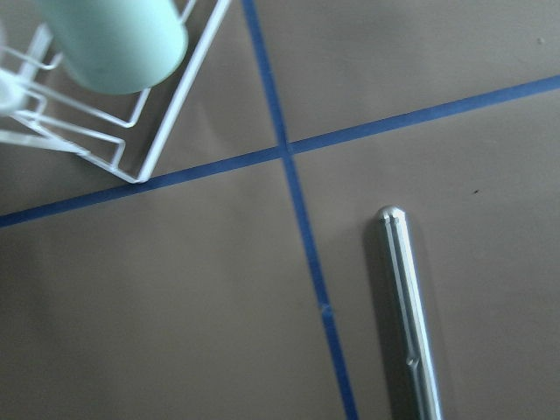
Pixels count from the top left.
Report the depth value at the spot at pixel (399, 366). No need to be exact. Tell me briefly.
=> The depth is 326 millimetres.
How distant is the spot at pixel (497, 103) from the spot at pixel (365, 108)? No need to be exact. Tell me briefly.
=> Estimated: 98 millimetres.
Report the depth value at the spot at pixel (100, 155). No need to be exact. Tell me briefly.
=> About 344 millimetres.
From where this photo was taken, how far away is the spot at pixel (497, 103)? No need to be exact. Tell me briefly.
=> Roughly 306 millimetres from the viewpoint.
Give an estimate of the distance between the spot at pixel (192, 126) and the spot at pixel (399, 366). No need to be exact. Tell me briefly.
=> Around 256 millimetres.
